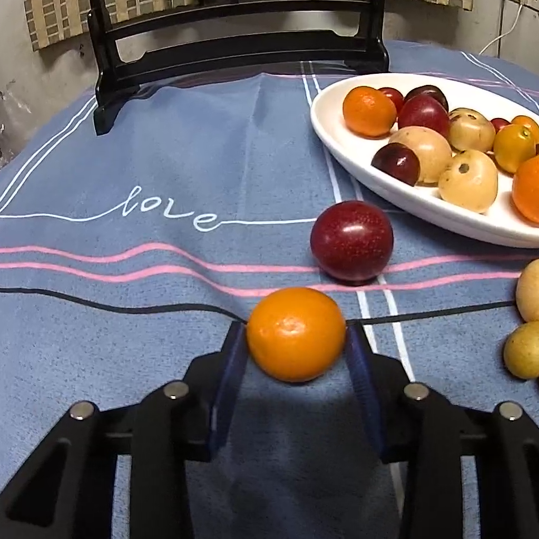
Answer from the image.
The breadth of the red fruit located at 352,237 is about 1.5 inches.
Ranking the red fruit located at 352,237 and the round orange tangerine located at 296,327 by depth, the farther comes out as the red fruit.
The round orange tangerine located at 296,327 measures 1.4 inches across.
